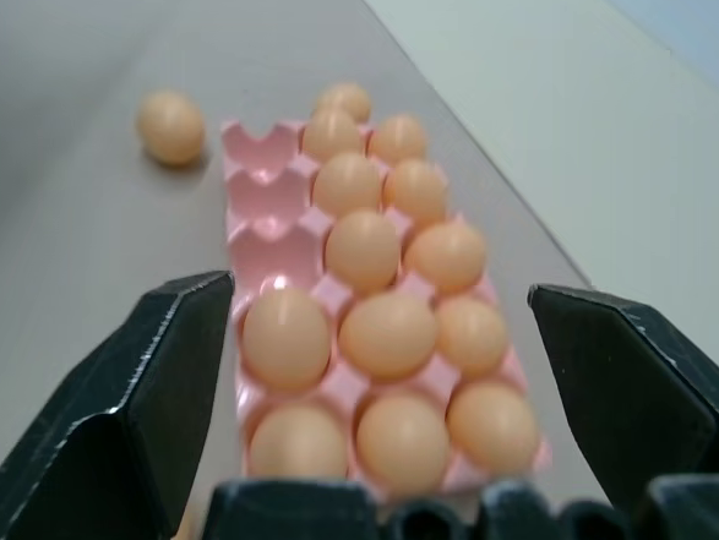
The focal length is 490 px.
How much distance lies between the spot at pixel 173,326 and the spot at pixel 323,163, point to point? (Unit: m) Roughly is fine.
0.24 m.

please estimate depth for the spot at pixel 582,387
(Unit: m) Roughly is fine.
0.08 m.

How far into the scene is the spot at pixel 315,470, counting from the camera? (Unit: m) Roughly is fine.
0.18 m.

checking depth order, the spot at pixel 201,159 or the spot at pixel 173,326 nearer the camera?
The spot at pixel 173,326.

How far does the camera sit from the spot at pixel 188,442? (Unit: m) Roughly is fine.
0.07 m.

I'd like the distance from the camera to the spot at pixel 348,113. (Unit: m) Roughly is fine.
0.32 m.

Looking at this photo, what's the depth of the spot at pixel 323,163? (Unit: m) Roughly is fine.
0.30 m.

